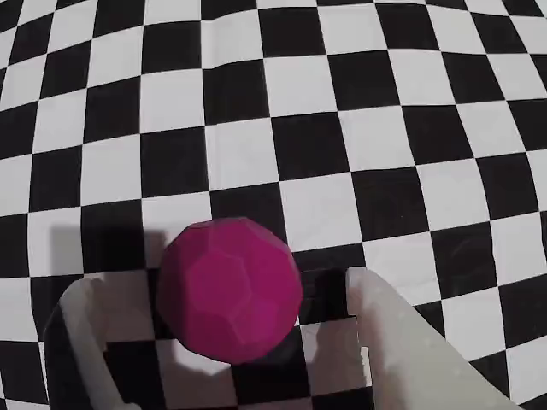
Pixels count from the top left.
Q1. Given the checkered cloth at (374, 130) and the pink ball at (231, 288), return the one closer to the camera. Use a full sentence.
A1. Looking at the checkered cloth at (374, 130) and the pink ball at (231, 288), what sits nearer the lens is the pink ball.

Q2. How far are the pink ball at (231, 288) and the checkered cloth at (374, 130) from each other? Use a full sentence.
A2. The checkered cloth at (374, 130) lies at a distance from the pink ball at (231, 288) of about 6.9 cm.

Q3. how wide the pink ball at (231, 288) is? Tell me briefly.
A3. The pink ball at (231, 288) is roughly 3.1 cm across.

